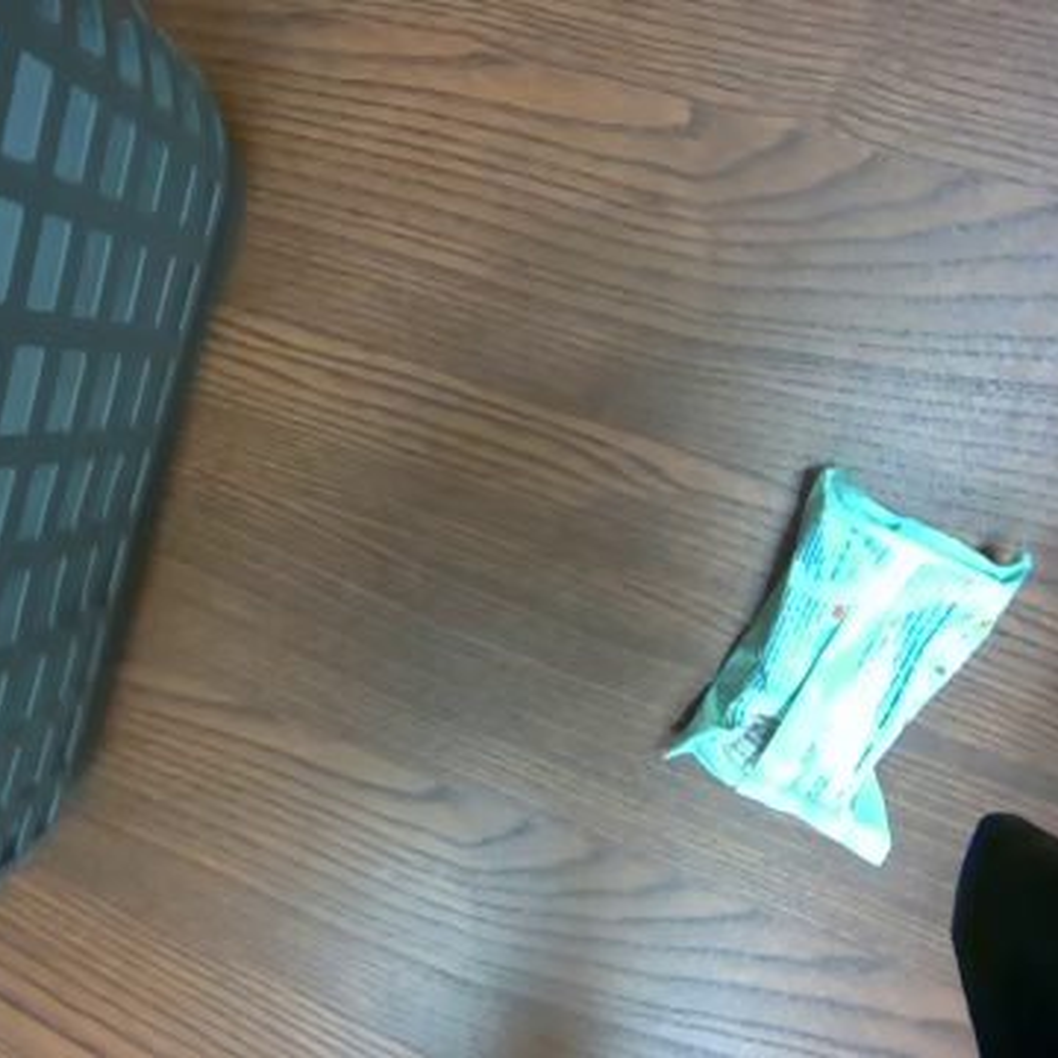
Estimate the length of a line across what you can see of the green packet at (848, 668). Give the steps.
Physical span: about 11.5 cm
Opposite edges: (776, 805), (924, 527)
Apparent span = sqrt((924 - 776)^2 + (805 - 527)^2) = 315 px
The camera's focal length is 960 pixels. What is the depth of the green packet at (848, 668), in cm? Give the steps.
Distance = focal length * physical span / apparent span = 960 * 11.5 / 315 = 35.0 cm
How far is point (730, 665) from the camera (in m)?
0.366
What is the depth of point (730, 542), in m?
0.365
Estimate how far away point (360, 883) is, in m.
0.417
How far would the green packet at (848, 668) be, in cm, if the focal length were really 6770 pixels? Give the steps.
Distance = focal length * physical span / apparent span = 6770 * 11.5 / 315 = 247.2 cm
